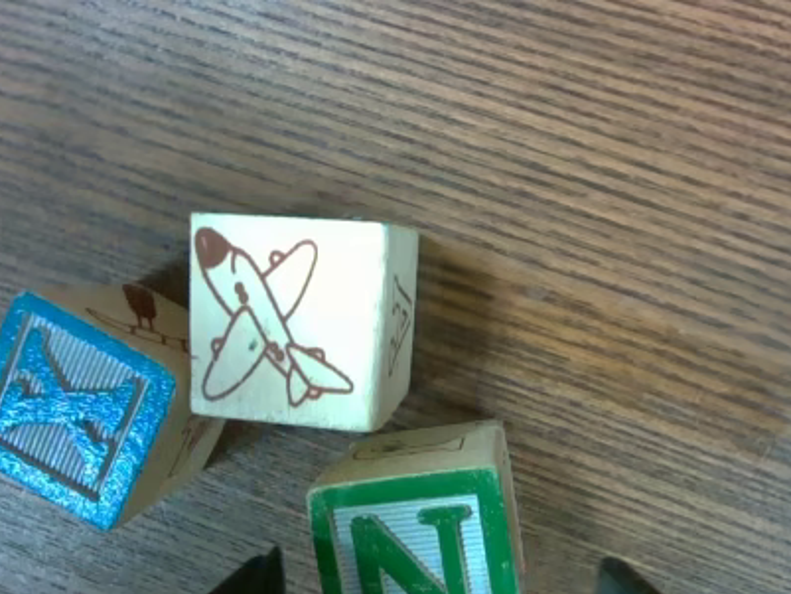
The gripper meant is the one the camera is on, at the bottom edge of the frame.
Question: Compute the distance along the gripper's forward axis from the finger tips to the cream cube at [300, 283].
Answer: 1.5cm

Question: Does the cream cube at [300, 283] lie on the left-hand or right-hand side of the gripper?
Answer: left

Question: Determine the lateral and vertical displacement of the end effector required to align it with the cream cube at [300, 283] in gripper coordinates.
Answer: left: 1.9cm, up: 4.2cm

